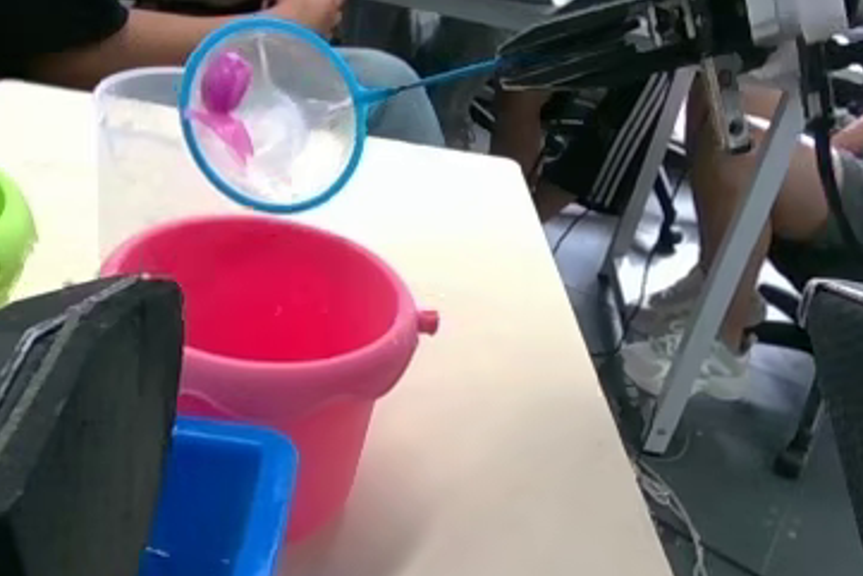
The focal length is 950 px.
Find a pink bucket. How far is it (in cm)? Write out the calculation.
Position in the image: (304, 328)
Opposite edges: (184, 220), (367, 431)
Span in pixels = √((367 - 184)² + (431 - 220)²) = 279 px
Physical span ≈ 9.9 cm
Distance from the camera = focal length × physical span / span in pixels = 950 × 9.9 / 279 = 33.7 cm
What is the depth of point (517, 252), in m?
0.511
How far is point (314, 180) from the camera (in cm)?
37.5
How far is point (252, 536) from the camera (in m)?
0.236
